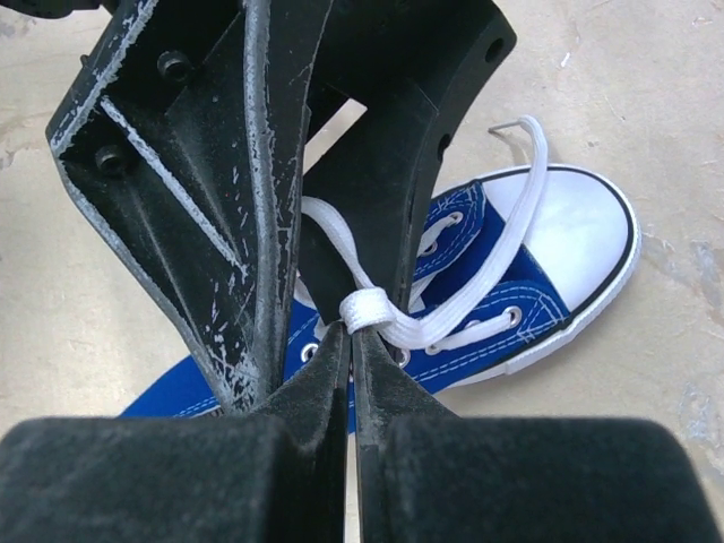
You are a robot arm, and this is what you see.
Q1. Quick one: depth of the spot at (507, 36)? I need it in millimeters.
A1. Around 151 mm

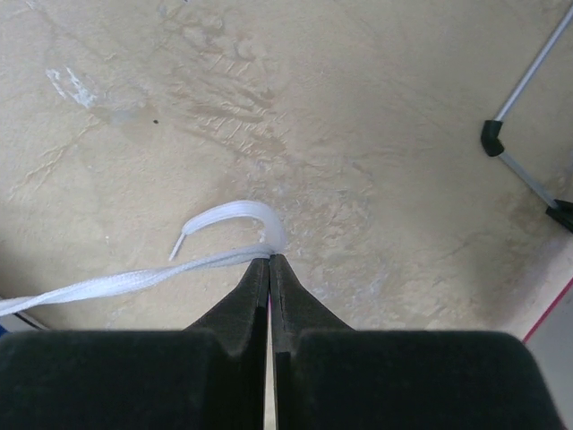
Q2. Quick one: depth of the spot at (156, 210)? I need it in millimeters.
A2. Around 221 mm

